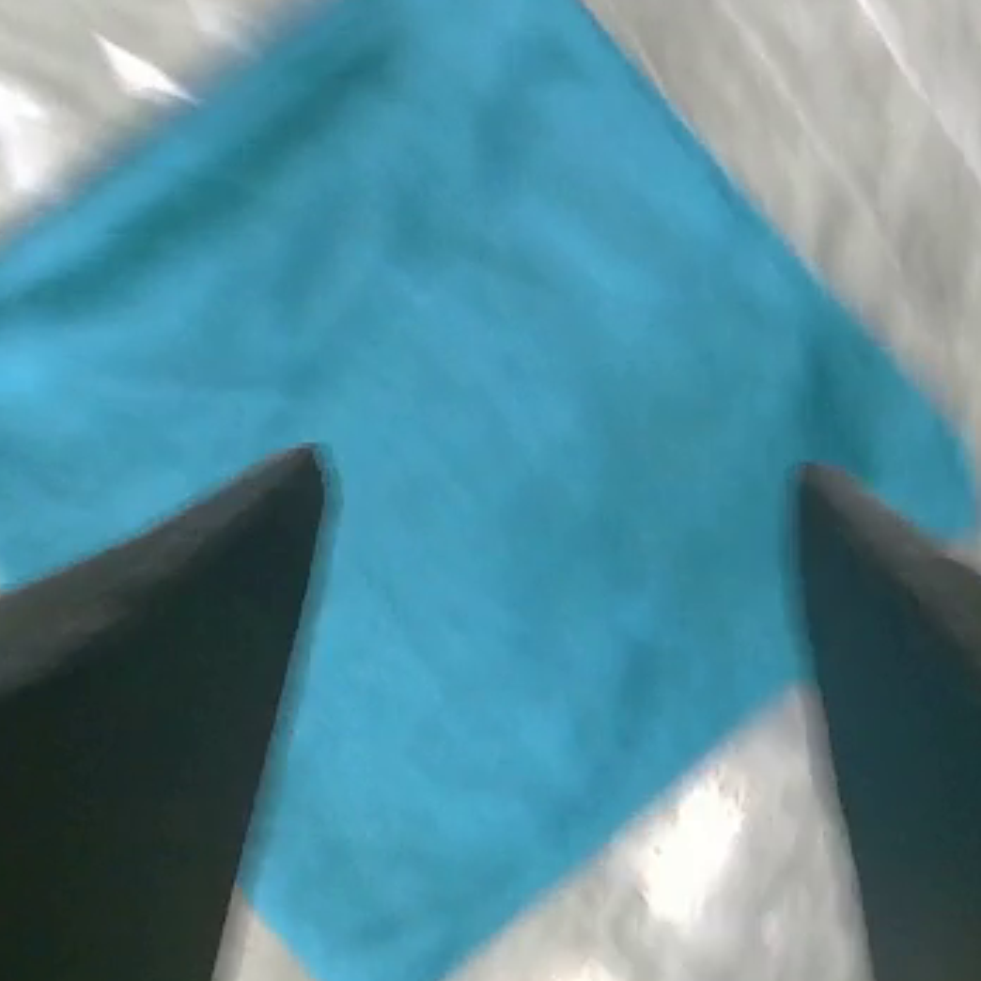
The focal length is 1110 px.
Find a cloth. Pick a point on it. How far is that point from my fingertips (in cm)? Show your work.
Where the fingertips would meet: pixel (555, 485), depth ≈ 14.9 cm
Cloth: pixel (429, 246), depth ≈ 33.5 cm
Ahead = object depth − fingertip depth = 33.5 − 14.9 = 18.6 cm
Right of the fingertips ≈ -4.5 cm
Down from the fingertips ≈ -5.0 cm
Total distance = √(ahead² + right² + down²) = √(18.6² + (-4.5)² + (-5.0)²) = 19.8 cm
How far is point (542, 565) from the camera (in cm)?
32.0
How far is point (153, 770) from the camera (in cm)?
9.4
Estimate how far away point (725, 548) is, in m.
0.324
